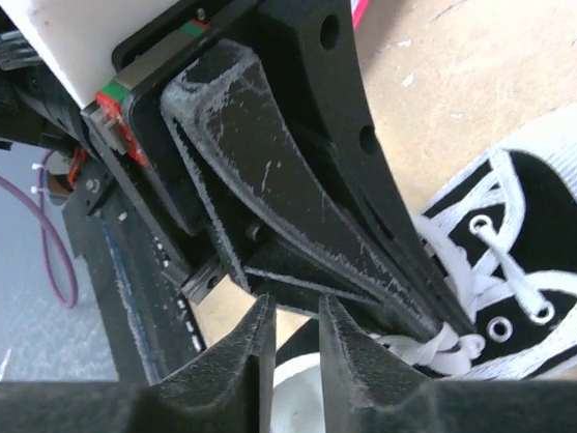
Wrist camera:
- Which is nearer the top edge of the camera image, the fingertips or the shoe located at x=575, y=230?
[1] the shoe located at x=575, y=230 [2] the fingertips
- [1]
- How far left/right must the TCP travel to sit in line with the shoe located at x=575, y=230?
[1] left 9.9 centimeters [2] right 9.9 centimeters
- [2]
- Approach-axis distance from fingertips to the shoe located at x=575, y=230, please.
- 2.5 centimeters
